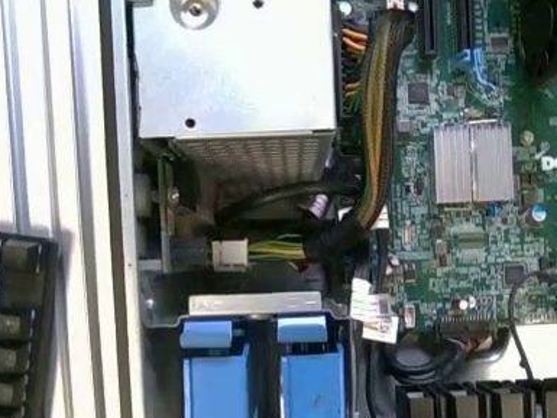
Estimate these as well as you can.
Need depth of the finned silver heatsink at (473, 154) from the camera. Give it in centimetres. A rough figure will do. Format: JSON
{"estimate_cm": 32}
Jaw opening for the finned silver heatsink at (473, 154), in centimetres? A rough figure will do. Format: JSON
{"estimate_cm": 4}
